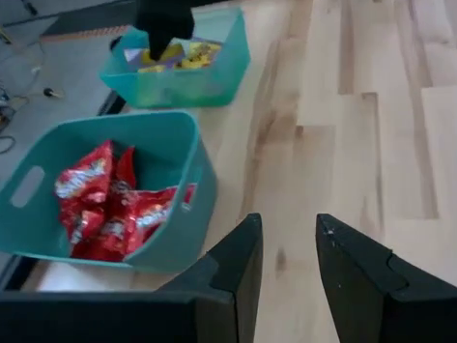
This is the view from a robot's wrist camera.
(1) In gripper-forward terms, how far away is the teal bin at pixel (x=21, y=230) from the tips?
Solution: roughly 17.3 centimetres
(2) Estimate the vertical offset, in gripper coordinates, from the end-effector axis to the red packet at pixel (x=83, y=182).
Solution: 6.5 centimetres down
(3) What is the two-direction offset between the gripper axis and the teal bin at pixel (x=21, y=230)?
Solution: 25.0 centimetres left and 10.5 centimetres down
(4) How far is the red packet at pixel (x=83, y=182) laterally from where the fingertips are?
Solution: 19.6 centimetres left
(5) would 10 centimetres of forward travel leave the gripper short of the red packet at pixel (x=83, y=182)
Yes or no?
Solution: yes
